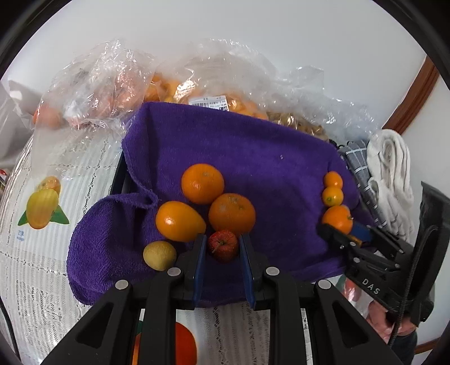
Input: Width of the small red apple @ (222, 243) please. Reply in plain English.
Output: About 22 mm across.
Input: Tell me the distance from the viewpoint to the grey checked cloth. Reply in plain English.
Output: Looks like 290 mm.
Input: If I drew a straight line from the grey checked cloth @ (353, 154) to the orange @ (202, 181), how long would it be? Reply in plain English.
Output: They're about 346 mm apart.
Input: Which one is more in the foreground, the orange @ (202, 181) or the small red apple @ (222, 243)? Reply in plain English.
Output: The small red apple.
